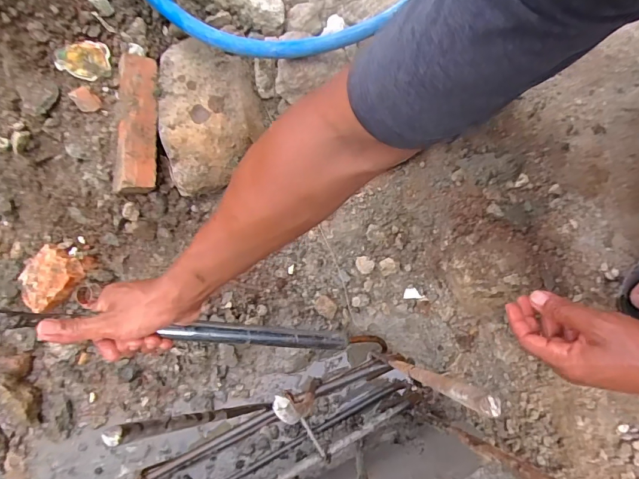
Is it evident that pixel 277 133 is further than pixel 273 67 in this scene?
No

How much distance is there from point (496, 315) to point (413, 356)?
0.152 meters

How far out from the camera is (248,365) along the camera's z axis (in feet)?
2.062

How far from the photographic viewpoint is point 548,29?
18.5 centimetres

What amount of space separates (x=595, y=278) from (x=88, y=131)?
28.49 inches

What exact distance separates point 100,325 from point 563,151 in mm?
614

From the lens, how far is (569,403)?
0.486 metres

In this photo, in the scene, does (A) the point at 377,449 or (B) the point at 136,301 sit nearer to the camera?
(B) the point at 136,301

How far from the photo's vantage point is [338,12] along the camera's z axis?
2.127 ft

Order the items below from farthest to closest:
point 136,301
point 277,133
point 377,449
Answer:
point 377,449 → point 136,301 → point 277,133

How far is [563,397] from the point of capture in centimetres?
49.2

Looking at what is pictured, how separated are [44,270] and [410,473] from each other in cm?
60.5

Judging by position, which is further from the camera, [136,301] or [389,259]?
[389,259]

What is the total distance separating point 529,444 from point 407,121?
0.472m

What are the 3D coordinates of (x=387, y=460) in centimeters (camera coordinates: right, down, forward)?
(8.0, 26.1, 46.3)

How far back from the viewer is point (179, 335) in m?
0.454

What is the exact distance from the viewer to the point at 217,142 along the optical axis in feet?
1.820

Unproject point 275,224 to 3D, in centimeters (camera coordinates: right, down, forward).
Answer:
(-3.8, -1.3, 34.2)

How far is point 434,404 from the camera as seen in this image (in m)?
0.587

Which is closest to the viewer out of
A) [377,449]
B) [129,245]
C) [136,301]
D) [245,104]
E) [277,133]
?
[277,133]

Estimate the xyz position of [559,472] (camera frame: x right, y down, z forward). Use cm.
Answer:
(29.0, 28.2, 47.5)

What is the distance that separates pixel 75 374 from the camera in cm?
62.7

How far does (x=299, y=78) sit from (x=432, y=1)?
1.265ft
